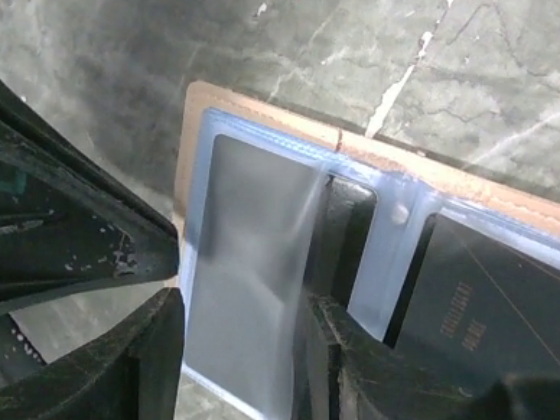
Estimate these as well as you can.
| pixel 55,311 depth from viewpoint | 26.8 cm |
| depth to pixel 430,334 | 14.5 cm |
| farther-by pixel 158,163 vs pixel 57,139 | 4.7 cm |
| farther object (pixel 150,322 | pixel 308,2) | pixel 308,2 |
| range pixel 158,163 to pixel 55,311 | 11.1 cm |
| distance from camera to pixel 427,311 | 14.5 cm |
